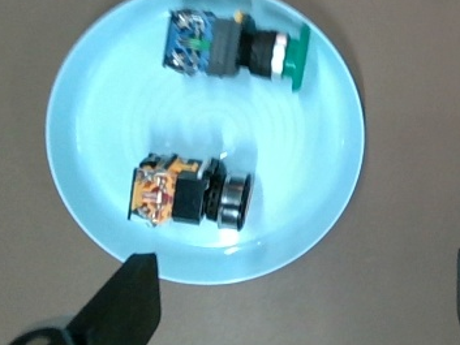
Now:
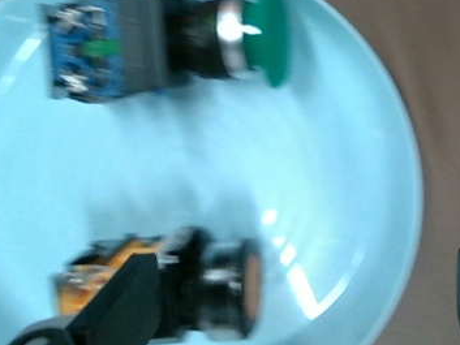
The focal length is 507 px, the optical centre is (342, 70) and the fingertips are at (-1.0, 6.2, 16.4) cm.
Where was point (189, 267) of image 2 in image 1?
[215, 182]
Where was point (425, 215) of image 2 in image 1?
[357, 186]
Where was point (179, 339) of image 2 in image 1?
[199, 222]
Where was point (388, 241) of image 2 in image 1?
[331, 195]
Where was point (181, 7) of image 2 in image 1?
[252, 31]
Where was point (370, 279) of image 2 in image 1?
[313, 215]
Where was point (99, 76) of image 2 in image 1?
[192, 60]
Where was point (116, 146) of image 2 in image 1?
[179, 99]
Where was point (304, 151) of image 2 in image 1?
[295, 131]
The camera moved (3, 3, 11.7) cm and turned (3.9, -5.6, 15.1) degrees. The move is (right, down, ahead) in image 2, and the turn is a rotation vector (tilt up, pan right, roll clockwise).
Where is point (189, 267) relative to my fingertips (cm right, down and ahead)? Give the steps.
In image 1: (215, 182)
Lens distortion: small
Without the rotation = (215, 182) rotated by (-3.9, 5.6, -15.1) degrees = (302, 239)
Shift in x = 302 - 189 = 113 px
Pixels from centre = 302 - 342 = -40 px
Depth = (focal length · move right - pixels from centre · move ahead) / shift = (507 · 3 - (-40) · 11.7) / 113 = (1521 - (-468)) / 113 = 1989 / 113 = 17.6 cm
Right of the camera = (x - centre x) · depth / focal length = (189 - 342) · 17.6 / 507 = -5.3 cm
Down from the camera = (y - centre y) · depth / focal length = (267 - 70) · 17.6 / 507 = 6.8 cm
From the fingertips = (right, down, depth) - fingertips = (-5.3, 6.8, 17.6) - (-1.0, 6.2, 16.4) = (-4.3, 0.6, 1.2) cm
If I closed now, would that point be between the fingertips? maybe
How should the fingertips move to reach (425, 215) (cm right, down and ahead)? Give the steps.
In image 1: (357, 186)
Lens distortion: small
Without the rotation = (357, 186) rotated by (-3.9, 5.6, -15.1) degrees = (442, 209)
Shift in x = 442 - 425 = 17 px
Pixels from centre = 442 - 342 = 100 px
Depth = (focal length · move right - pixels from centre · move ahead) / shift = (507 · 3 - 100 · 11.7) / 17 = (1521 - 1170) / 17 = 351 / 17 = 20.6 cm
Right of the camera = (x - centre x) · depth / focal length = (425 - 342) · 20.6 / 507 = 3.4 cm
Down from the camera = (y - centre y) · depth / focal length = (215 - 70) · 20.6 / 507 = 5.9 cm
From the fingertips = (right, down, depth) - fingertips = (3.4, 5.9, 20.6) - (-1.0, 6.2, 16.4) = (4.4, -0.3, 4.2) cm
If I closed now, would that point be between the fingertips? no
